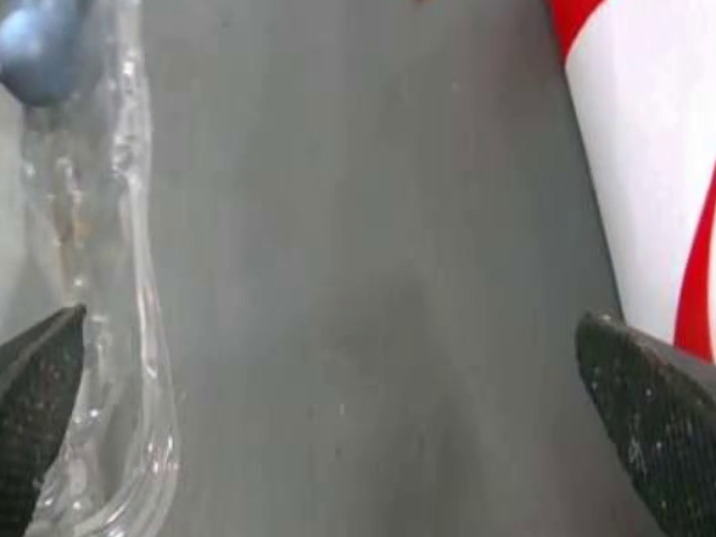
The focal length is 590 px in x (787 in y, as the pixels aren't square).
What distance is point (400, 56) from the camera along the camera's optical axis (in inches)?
8.98

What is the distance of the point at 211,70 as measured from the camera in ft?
0.635

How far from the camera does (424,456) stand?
0.149 metres

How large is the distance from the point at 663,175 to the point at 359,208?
0.081m

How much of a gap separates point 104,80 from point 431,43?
12.6cm

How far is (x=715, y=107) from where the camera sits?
0.503 ft

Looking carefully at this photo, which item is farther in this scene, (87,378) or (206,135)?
(206,135)

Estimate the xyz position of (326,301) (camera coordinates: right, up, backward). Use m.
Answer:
(-0.009, -0.007, -0.162)

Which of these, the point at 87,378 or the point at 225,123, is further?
the point at 225,123

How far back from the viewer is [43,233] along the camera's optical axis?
145 millimetres

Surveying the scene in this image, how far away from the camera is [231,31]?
0.206 metres

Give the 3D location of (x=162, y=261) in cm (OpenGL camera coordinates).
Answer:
(-5.2, 0.1, -15.2)

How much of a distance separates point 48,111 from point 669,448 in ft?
0.535

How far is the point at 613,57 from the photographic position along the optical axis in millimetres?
204

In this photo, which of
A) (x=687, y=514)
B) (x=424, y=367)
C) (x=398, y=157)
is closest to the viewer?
(x=687, y=514)

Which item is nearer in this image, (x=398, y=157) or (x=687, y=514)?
(x=687, y=514)

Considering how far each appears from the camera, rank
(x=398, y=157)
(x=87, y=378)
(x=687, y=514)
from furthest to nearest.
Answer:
(x=398, y=157), (x=87, y=378), (x=687, y=514)

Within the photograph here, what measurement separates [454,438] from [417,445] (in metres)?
0.011

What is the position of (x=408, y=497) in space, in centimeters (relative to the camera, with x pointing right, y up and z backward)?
(1.2, -4.1, -14.2)

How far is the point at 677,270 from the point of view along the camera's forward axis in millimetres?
159

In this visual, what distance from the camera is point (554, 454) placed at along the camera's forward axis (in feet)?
0.534

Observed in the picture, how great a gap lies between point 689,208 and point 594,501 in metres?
0.060

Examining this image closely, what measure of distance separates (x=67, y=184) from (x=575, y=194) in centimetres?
16.8
